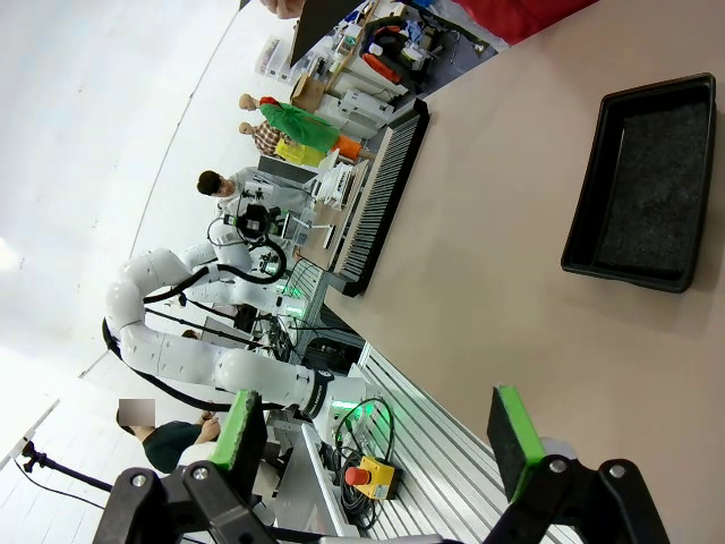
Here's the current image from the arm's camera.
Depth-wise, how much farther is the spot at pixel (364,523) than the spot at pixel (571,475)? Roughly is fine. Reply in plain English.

0.7m more distance.

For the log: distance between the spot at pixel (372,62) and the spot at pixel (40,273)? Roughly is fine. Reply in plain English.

It's about 5.1m.

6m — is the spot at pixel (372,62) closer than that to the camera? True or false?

True.

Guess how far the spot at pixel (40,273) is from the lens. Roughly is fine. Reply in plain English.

Depth: 4.4m.

